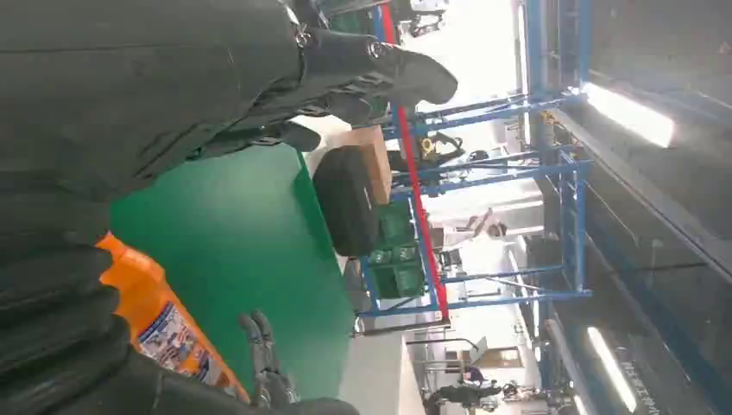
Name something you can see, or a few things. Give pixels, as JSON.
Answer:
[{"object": "orange bottle", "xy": [163, 325]}]

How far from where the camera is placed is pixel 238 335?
0.492 metres

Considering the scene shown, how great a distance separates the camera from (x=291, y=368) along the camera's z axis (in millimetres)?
608
